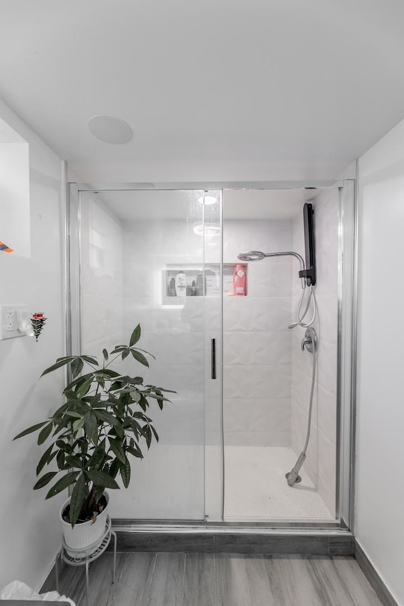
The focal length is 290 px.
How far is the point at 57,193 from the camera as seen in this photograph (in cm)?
154

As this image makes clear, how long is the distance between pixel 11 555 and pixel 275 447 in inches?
80.8

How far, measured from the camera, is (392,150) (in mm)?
1295

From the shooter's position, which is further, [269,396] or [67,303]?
[269,396]

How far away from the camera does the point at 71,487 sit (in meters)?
1.65

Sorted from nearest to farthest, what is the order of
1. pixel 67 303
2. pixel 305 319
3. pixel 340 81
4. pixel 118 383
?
pixel 340 81, pixel 118 383, pixel 67 303, pixel 305 319

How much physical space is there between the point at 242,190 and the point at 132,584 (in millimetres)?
2193

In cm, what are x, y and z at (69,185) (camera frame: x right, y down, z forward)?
(-76, -67, 163)

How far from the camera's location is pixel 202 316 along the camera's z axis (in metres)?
1.67

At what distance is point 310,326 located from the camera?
2.12 metres

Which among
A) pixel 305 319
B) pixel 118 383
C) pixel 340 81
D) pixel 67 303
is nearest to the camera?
pixel 340 81

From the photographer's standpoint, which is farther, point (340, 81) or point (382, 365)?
point (382, 365)

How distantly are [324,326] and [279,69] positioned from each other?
1.44 meters

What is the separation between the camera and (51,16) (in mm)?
792

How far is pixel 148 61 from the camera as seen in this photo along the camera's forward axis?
3.08 ft

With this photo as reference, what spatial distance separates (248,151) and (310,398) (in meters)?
1.66

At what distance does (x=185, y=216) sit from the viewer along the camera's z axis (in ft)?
5.42

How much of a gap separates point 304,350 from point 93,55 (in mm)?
2138

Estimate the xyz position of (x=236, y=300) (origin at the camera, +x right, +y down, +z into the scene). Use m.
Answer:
(0.31, -0.02, 2.56)

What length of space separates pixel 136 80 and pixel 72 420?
135 cm

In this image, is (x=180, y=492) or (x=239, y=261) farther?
(x=239, y=261)

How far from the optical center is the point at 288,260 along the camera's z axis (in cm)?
253

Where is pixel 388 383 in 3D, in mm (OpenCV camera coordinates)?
(862, 372, 1320)
